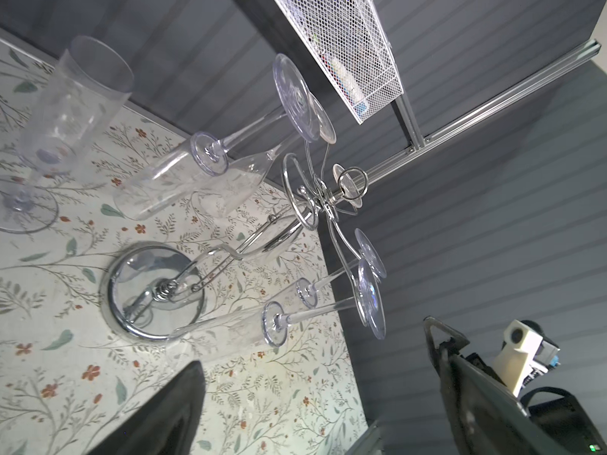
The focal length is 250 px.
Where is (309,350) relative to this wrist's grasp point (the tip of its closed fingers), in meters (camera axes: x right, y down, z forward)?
(0.010, 0.247, 0.568)

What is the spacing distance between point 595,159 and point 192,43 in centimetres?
97.3

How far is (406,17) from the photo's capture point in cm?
50.5

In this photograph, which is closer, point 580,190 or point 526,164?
point 580,190

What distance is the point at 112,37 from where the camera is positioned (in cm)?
46.1

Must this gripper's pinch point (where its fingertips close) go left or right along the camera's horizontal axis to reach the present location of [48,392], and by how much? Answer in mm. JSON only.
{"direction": "left", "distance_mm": 281}

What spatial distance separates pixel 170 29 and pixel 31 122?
316 millimetres

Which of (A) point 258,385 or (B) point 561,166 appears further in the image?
(B) point 561,166

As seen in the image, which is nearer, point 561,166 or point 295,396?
point 295,396

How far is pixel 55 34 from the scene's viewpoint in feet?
1.46

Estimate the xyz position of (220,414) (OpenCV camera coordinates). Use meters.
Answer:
(-0.132, 0.284, 0.426)

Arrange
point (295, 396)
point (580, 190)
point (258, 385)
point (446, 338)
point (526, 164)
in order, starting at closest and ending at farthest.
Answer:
point (446, 338)
point (258, 385)
point (295, 396)
point (580, 190)
point (526, 164)

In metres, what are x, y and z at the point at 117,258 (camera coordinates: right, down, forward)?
(-0.273, 0.043, 0.401)

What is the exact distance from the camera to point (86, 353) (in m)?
0.33

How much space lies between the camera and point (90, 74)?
0.23 meters

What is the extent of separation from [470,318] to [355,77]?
666 mm

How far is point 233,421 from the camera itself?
43.8 cm

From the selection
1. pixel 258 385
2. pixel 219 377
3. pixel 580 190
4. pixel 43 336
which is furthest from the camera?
pixel 580 190

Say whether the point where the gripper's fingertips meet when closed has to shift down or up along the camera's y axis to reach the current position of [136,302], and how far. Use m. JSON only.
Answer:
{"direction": "down", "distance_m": 0.049}

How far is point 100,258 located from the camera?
38.5 cm

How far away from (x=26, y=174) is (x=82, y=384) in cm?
25.9

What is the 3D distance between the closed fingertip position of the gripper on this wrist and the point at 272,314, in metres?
0.19

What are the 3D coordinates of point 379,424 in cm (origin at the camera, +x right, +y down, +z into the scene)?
(23.8, 57.4, 77.2)

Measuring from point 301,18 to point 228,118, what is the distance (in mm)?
326

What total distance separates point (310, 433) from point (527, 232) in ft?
2.39

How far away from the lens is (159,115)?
0.60 meters

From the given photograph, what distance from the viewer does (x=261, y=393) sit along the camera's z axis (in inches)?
19.73
